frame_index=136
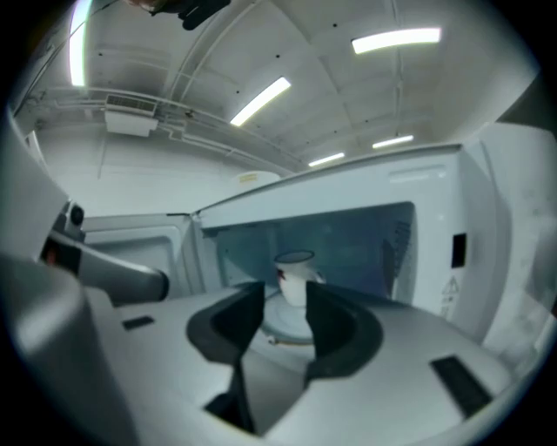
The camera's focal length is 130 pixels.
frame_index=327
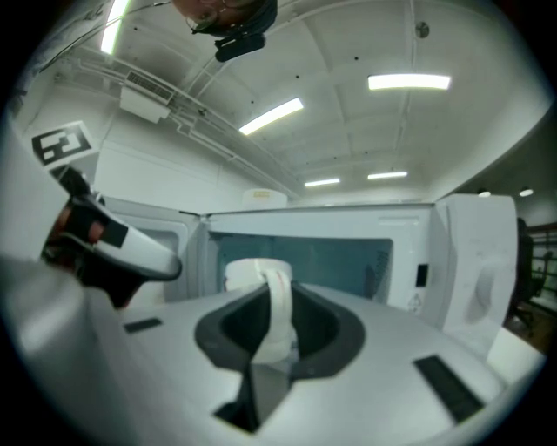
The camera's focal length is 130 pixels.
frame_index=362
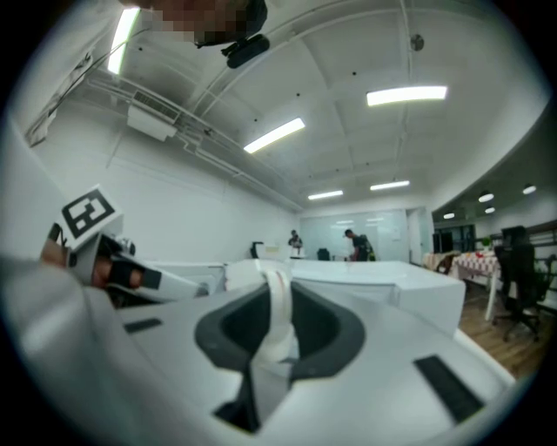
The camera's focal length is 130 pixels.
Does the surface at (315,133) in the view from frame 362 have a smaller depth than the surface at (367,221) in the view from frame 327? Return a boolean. false
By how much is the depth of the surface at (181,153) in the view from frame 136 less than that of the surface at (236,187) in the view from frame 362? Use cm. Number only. 125
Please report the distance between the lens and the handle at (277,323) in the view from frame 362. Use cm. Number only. 9
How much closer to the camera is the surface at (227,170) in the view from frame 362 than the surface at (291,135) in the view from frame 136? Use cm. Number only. 78
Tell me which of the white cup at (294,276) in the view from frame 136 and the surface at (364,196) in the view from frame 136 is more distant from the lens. white cup at (294,276) in the view from frame 136
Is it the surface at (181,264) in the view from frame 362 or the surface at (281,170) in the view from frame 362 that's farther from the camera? surface at (281,170) in the view from frame 362
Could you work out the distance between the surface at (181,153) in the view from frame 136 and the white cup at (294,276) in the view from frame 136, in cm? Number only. 359
